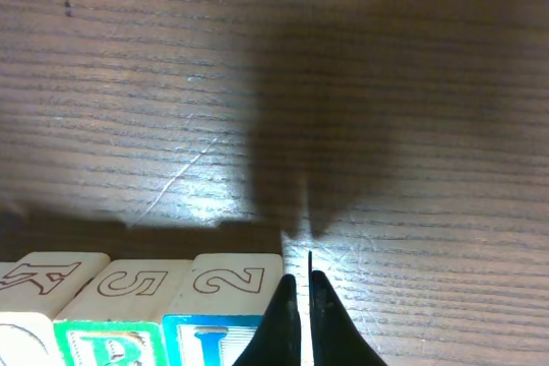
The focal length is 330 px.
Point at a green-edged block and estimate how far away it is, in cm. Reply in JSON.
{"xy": [102, 344], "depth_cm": 9.0}
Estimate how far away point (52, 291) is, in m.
0.10
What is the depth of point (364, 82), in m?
0.09
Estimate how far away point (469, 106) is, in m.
0.09
